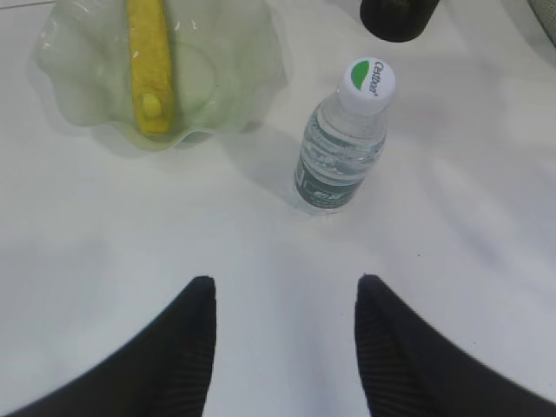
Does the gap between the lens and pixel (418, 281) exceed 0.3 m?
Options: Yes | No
Yes
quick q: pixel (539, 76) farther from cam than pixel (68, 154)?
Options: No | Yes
Yes
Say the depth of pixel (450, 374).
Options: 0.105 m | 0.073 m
0.073 m
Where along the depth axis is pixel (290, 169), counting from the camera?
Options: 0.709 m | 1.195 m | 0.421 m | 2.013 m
0.421 m
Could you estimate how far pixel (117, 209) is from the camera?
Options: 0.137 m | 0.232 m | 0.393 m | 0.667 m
0.393 m
